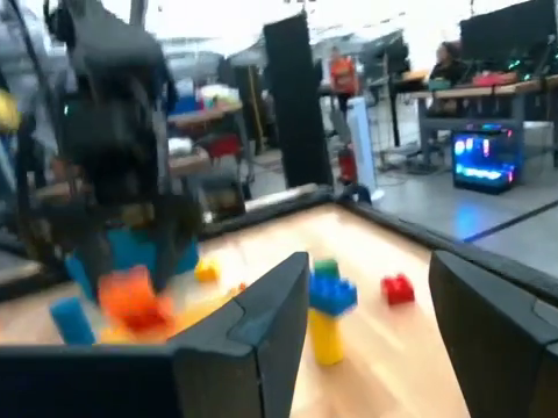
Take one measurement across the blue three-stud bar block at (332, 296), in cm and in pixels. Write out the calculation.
True span ≈ 3.4 cm
Edge pixels: (331, 316), (334, 277)
Span in pixels = √((334 − 331)² + (316 − 277)²) = 39 px
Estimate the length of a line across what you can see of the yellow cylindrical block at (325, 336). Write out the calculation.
True span ≈ 5.0 cm
Edge pixels: (320, 313), (331, 364)
Span in pixels = √((331 − 320)² + (364 − 313)²) = 52 px
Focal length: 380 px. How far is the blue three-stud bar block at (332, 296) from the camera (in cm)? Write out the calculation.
Distance = focal length × true span / span in pixels = 380 × 3.4 / 39 = 33.1 cm
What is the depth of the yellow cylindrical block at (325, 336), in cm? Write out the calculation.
Distance = focal length × true span / span in pixels = 380 × 5.0 / 52 = 36.5 cm
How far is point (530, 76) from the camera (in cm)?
298.1
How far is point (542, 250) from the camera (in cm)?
215.0
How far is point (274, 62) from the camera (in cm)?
247.1
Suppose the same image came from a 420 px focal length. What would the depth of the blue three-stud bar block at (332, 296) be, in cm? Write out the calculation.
Distance = focal length × true span / span in pixels = 420 × 3.4 / 39 = 36.6 cm
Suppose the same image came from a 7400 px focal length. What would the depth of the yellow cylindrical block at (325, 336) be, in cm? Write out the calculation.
Distance = focal length × true span / span in pixels = 7400 × 5.0 / 52 = 711.5 cm
